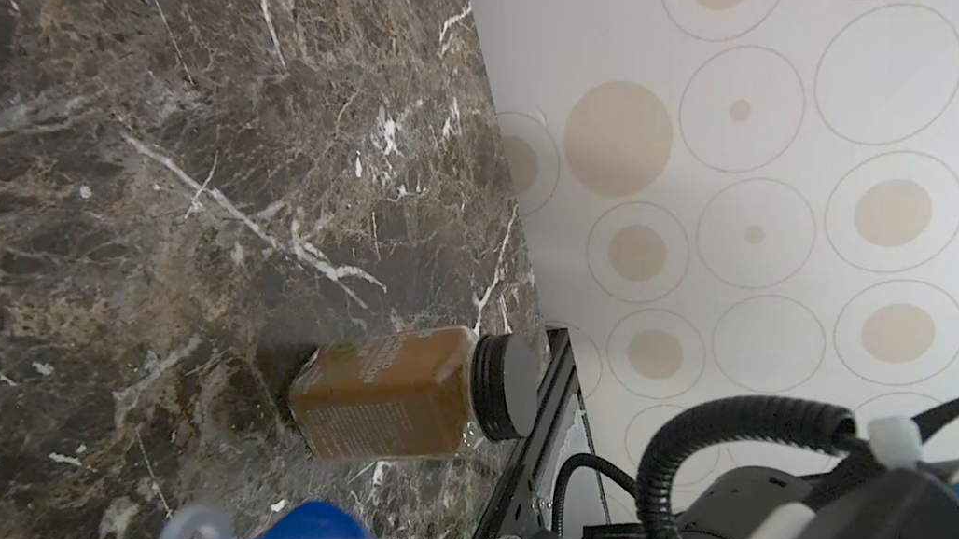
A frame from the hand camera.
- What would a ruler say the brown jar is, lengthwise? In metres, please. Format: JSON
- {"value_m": 0.111}
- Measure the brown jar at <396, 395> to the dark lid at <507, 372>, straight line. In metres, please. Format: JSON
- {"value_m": 0.049}
